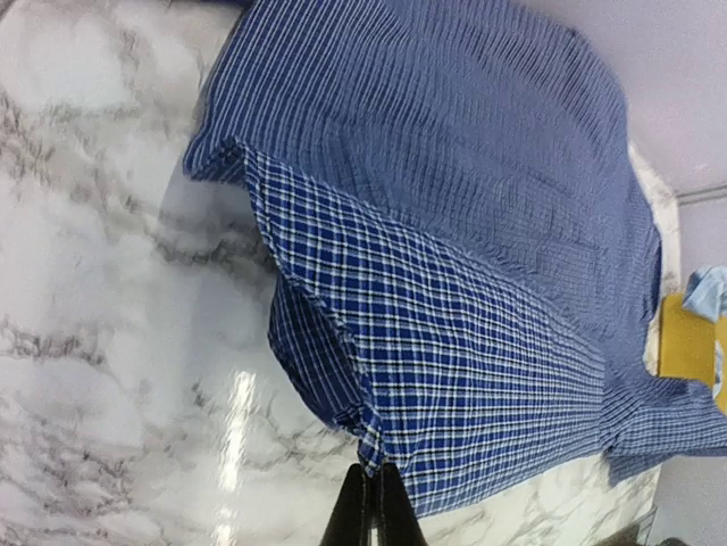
Need depth of point (267, 503) from the camera.
Answer: ~237 mm
How far does point (195, 427) sit from point (267, 503)?
Answer: ~77 mm
the depth at point (206, 77)?
Answer: ~239 mm
What's the range from the camera to point (195, 427)?
Answer: ~222 mm
Quick one: depth of point (617, 224)?
Answer: ~476 mm
